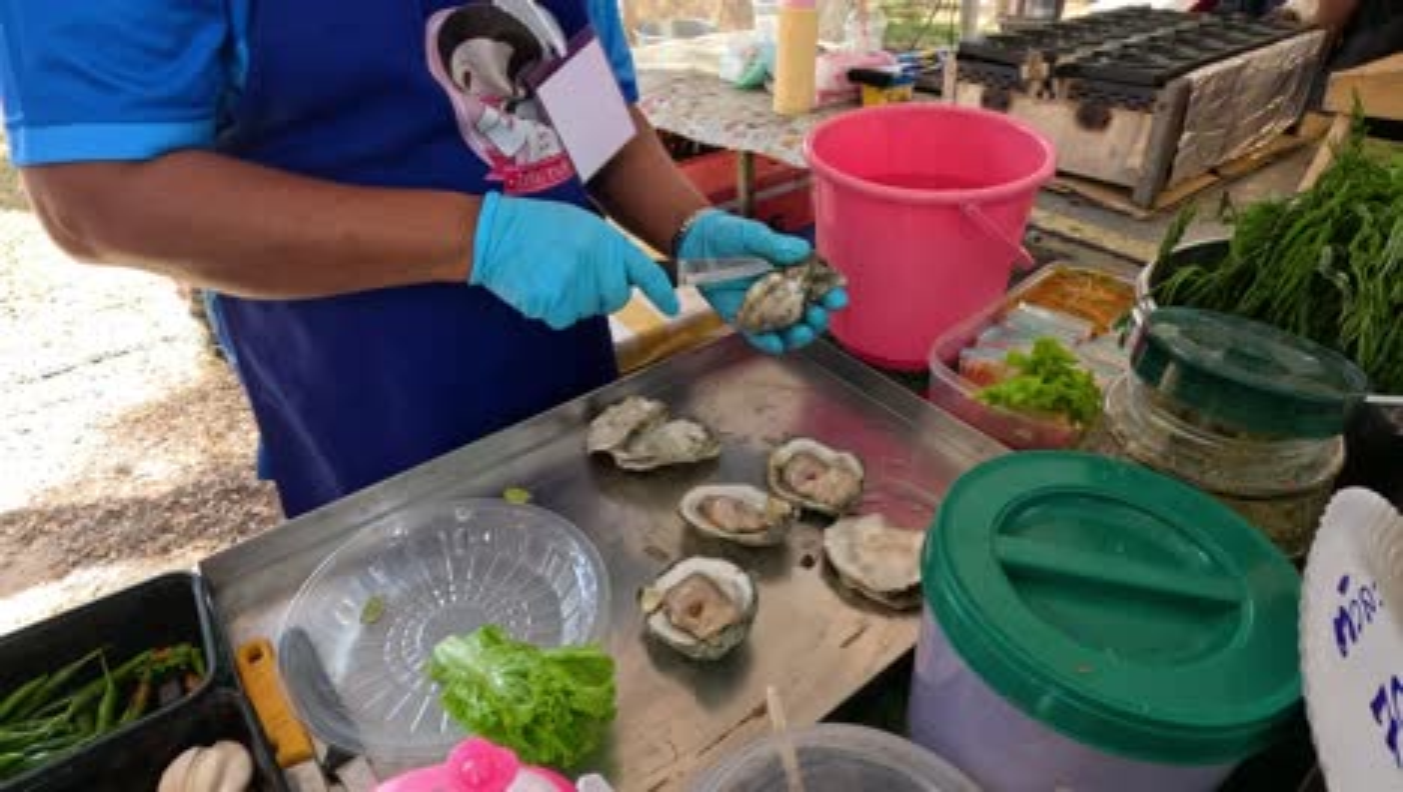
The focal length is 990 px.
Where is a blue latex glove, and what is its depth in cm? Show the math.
Position in the image: (562, 262)
Edges: (475, 238), (676, 298)
Span in the image = √((676 - 475)² + (298 - 238)²) = 210 px
Real span ≈ 17.8 cm
Depth = focal length × real span / span in the image = 990 × 17.8 / 210 = 83.9 cm
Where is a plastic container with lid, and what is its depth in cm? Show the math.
Position in the image: (1236, 415)
Edges: (1131, 358), (1338, 472)
Span in the image = √((1338 - 1131)² + (472 - 358)²) = 236 px
Real span ≈ 15.1 cm
Depth = focal length × real span / span in the image = 990 × 15.1 / 236 = 63.3 cm
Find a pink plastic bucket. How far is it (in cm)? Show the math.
Position in the image: (921, 217)
Edges: (864, 358), (963, 109)
Span in the image = √((963 - 864)² + (358 - 109)²) = 268 px
Real span ≈ 26.1 cm
Depth = focal length × real span / span in the image = 990 × 26.1 / 268 = 96.4 cm
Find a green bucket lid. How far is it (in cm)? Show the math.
Position in the image: (1116, 607)
Edges: (939, 514), (1296, 700)
Span in the image = √((1296 - 939)² + (700 - 514)²) = 403 px
Real span ≈ 20.5 cm
Depth = focal length × real span / span in the image = 990 × 20.5 / 403 = 50.4 cm
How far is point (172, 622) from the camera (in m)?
0.705
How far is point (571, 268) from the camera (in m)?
0.841
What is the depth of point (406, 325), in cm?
93.6
